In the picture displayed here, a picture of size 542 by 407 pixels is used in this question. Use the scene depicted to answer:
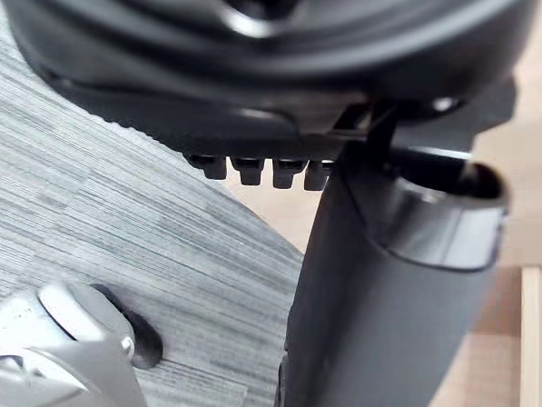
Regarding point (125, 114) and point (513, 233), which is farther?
point (513, 233)

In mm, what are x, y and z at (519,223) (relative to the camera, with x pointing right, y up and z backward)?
(309, -24, -330)

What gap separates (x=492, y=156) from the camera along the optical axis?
28.8 centimetres

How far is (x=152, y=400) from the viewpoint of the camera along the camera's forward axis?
1.621 ft

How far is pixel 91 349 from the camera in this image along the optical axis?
0.731 ft

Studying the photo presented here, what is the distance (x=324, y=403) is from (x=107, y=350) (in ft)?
0.804

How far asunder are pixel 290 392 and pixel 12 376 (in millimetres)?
193

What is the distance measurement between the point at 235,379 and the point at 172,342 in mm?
162

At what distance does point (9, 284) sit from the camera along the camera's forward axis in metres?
0.448

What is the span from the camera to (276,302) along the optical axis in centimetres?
64.2

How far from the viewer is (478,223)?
47mm

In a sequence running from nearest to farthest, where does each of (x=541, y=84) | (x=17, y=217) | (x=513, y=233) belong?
(x=541, y=84) < (x=513, y=233) < (x=17, y=217)

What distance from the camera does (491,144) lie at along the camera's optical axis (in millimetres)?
280

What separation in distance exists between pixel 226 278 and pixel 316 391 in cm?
55.8

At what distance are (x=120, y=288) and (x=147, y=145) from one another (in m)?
0.298

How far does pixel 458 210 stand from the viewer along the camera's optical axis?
47 millimetres

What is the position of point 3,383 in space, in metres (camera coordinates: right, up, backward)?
(-0.157, -0.105, -0.149)

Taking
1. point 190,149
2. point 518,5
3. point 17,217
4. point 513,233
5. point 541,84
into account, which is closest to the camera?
point 518,5

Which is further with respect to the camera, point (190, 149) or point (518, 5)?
point (190, 149)

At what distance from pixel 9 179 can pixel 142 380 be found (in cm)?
43.3

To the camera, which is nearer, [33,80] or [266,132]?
[266,132]

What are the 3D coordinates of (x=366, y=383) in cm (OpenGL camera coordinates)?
(2.2, -4.2, -6.0)

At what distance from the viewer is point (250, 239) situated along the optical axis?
2.123 feet
